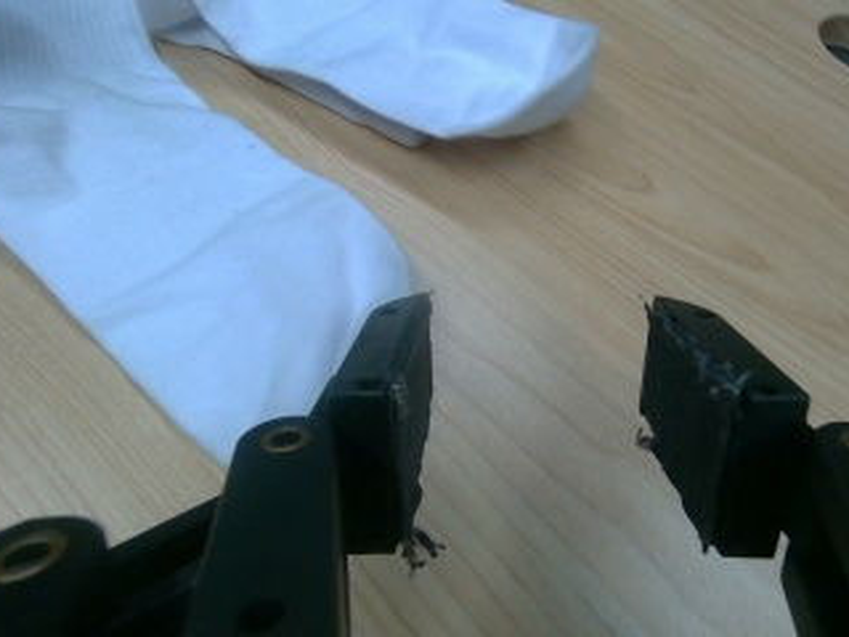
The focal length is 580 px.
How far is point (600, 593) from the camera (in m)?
0.14
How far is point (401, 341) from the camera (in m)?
0.09
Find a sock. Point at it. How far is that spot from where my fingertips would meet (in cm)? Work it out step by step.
Where the fingertips would meet: at (527, 351), depth ≈ 11.2 cm
Sock: at (224, 266), depth ≈ 17.2 cm
Ahead = object depth − fingertip depth = 17.2 − 11.2 = 6.0 cm
Right of the fingertips ≈ -8.6 cm
Down from the fingertips ≈ -2.2 cm
Straight-line distance = √(ahead² + right² + down²) = √(6.0² + (-8.6)² + (-2.2)²) = 10.7 cm
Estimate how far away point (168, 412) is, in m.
0.15
